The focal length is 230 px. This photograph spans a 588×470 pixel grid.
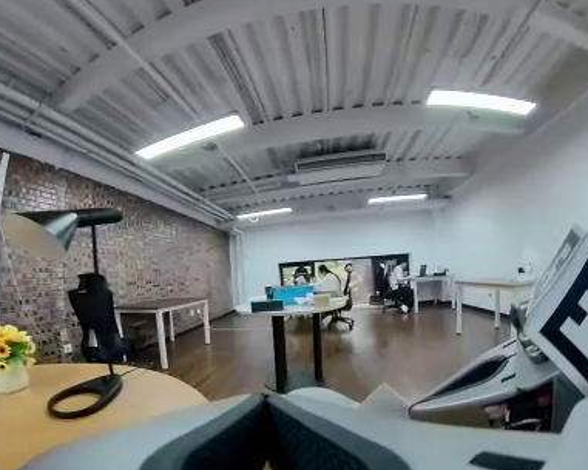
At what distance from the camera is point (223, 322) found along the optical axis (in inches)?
187.18

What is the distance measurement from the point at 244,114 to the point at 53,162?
228.0 centimetres

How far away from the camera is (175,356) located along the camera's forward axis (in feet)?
8.396

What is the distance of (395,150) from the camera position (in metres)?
4.023

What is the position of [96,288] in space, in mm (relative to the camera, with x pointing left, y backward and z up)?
(1647, -1503, -405)

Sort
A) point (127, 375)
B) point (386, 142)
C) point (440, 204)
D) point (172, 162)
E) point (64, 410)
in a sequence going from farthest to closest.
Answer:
point (440, 204) → point (386, 142) → point (172, 162) → point (127, 375) → point (64, 410)

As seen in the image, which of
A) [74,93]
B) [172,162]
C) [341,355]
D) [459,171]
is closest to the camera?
[74,93]

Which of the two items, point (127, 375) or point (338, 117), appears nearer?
point (127, 375)

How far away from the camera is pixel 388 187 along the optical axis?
5.606 metres

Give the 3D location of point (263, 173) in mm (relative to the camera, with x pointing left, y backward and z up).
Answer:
(566, -4432, 1185)

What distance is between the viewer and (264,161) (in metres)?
3.974

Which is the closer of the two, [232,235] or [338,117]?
[338,117]

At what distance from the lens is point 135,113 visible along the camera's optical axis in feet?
7.305

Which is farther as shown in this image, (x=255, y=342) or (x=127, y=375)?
(x=255, y=342)

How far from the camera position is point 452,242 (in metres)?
5.087

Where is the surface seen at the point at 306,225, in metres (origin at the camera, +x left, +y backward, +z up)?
(-0.320, -6.074, 0.242)

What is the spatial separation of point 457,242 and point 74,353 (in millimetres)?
6946

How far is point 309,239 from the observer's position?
237.25 inches

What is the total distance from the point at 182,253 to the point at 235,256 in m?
2.036

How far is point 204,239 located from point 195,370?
344.4 centimetres

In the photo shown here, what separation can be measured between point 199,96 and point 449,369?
3.784 m

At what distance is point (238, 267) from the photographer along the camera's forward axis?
19.878 feet

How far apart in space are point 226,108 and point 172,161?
1.130 m
